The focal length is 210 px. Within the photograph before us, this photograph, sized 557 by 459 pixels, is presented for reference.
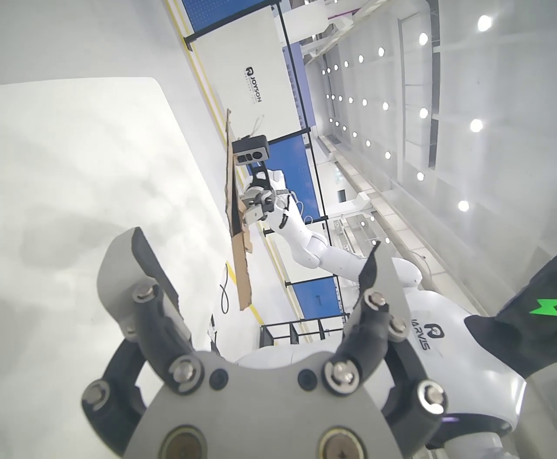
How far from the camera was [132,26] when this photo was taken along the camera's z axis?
1465 mm

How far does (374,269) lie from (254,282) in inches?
107.60

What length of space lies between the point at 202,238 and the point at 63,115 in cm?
42.0

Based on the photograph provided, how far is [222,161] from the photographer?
2.724 m

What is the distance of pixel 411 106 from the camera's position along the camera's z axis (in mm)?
4204

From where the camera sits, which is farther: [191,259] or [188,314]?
[191,259]

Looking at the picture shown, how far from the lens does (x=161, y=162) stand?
518mm

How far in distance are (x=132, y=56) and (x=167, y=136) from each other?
4.963 feet

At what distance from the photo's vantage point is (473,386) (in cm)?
31.9

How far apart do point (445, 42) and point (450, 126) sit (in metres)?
1.355

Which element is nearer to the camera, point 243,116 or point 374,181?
point 243,116

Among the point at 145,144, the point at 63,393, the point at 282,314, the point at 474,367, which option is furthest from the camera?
the point at 282,314

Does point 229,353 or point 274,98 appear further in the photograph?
point 274,98

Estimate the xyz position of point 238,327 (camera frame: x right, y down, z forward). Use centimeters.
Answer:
(-27.1, 93.6, 204.4)

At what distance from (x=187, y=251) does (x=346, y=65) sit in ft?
25.372

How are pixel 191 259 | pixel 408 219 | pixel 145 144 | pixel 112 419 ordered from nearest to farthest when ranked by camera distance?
pixel 112 419 < pixel 145 144 < pixel 191 259 < pixel 408 219

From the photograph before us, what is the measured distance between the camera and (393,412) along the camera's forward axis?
60 millimetres

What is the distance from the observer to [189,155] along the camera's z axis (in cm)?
66.8

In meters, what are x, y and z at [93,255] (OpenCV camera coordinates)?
(-0.262, 0.034, 0.305)

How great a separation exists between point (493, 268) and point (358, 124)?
16.678 ft

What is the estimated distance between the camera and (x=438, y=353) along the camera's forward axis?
1.177 ft

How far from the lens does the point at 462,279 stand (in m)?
3.962

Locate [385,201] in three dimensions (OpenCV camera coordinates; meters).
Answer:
(3.431, -0.906, 5.906)
